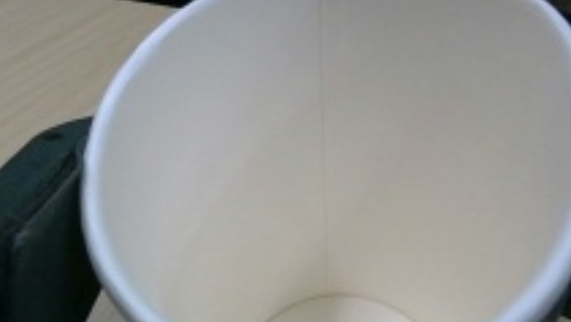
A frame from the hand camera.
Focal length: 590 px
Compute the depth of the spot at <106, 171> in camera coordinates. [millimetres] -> 85
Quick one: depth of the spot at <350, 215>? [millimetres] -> 143
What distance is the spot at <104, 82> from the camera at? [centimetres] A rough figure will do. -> 41
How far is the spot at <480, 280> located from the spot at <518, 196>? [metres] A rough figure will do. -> 0.02
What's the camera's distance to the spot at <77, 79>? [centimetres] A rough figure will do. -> 41
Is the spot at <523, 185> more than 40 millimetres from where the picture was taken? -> Yes.
